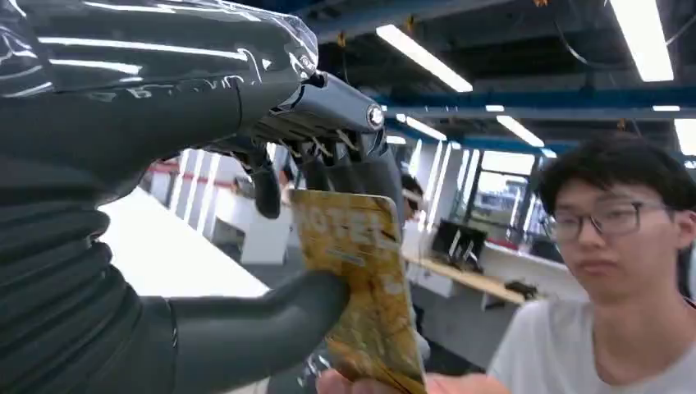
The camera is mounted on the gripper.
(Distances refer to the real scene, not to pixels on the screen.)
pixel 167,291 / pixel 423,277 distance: 248 cm
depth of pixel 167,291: 45 cm
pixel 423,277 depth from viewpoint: 275 cm
